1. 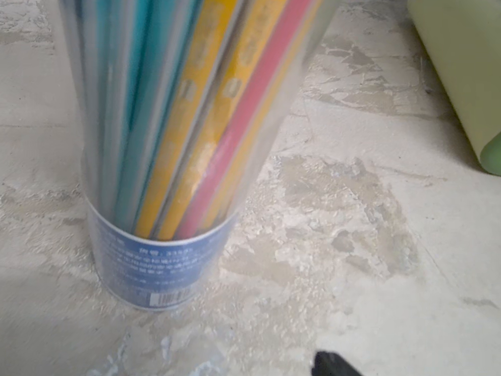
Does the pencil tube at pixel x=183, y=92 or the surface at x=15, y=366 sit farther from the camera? The surface at x=15, y=366.
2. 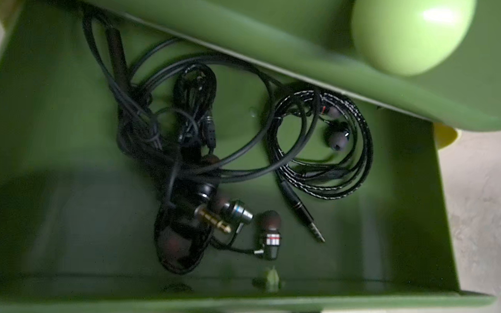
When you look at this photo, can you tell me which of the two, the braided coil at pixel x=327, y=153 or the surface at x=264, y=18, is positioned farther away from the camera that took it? The braided coil at pixel x=327, y=153.
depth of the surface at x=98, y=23 12.7cm.
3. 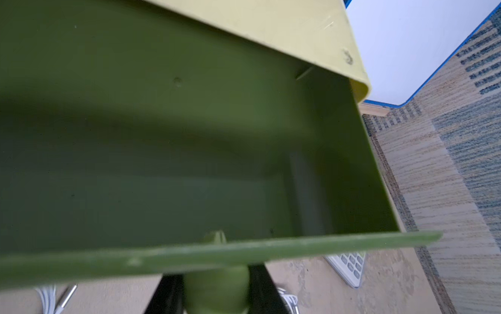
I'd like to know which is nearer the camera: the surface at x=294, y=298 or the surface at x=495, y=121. The surface at x=294, y=298.
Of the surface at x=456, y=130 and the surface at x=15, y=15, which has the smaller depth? The surface at x=15, y=15.
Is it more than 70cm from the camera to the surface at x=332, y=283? No.
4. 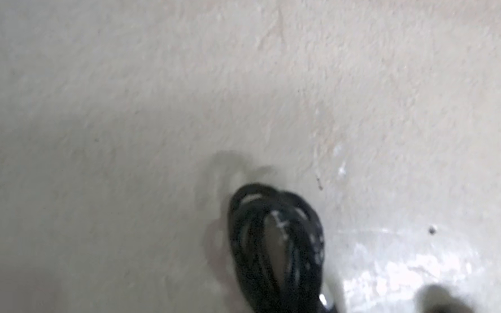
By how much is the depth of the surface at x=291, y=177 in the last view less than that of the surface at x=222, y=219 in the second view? 3.0cm.
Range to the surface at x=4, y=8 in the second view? 8.7cm.
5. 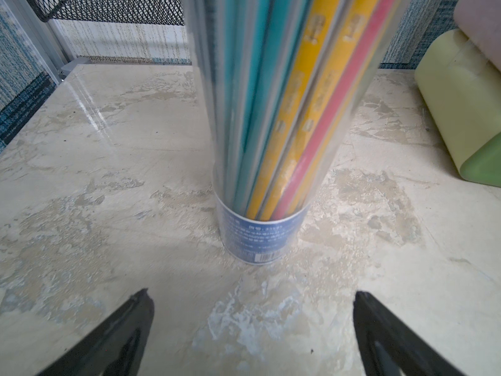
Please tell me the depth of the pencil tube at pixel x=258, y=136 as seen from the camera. 7.5cm.
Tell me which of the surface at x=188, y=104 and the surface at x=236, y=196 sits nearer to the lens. The surface at x=236, y=196.
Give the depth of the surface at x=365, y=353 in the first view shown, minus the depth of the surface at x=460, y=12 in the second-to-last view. 9.5cm.
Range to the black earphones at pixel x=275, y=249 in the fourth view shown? 9.5cm.
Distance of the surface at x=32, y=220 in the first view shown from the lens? 16.7cm.
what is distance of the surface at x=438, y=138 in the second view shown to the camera 14.0cm.
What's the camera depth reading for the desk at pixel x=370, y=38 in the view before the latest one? 9.1cm.
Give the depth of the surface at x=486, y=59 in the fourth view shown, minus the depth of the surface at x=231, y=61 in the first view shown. 2.6cm.
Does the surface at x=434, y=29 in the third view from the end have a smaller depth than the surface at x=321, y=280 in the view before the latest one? No.
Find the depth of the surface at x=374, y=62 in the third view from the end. 39.1cm.
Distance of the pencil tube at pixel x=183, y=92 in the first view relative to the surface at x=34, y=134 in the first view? 18.4cm.
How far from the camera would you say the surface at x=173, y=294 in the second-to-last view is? 9.6cm.
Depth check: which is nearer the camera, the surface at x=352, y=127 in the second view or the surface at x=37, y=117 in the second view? The surface at x=37, y=117 in the second view.
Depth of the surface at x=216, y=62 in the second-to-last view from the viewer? 9.0cm.
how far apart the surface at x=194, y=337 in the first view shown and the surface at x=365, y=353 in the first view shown 8.2cm.
